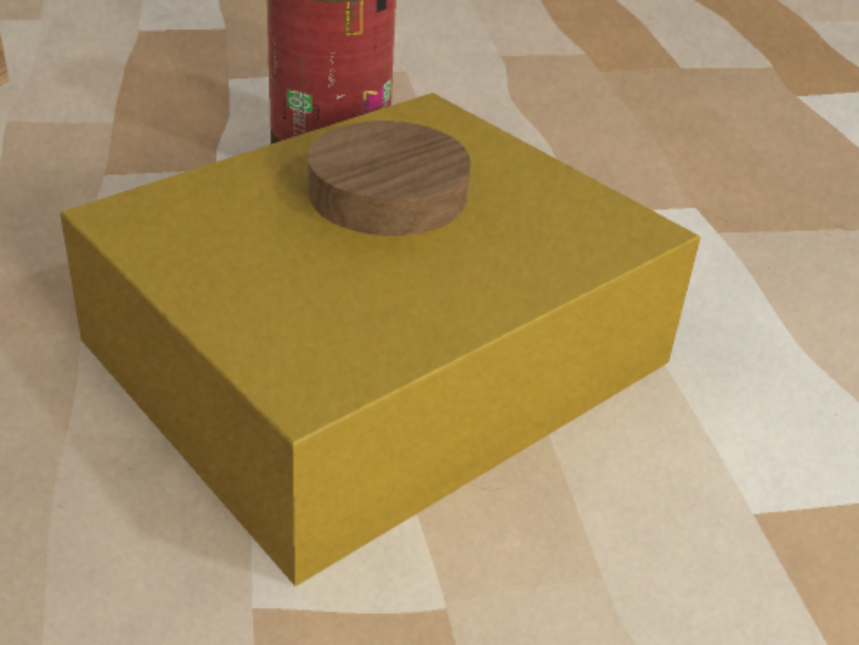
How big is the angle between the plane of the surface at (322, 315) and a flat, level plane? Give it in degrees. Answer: 0
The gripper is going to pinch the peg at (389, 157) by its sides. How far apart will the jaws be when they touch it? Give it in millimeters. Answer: 50
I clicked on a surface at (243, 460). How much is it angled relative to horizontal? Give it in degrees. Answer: 90
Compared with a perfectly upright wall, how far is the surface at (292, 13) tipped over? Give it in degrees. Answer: 0
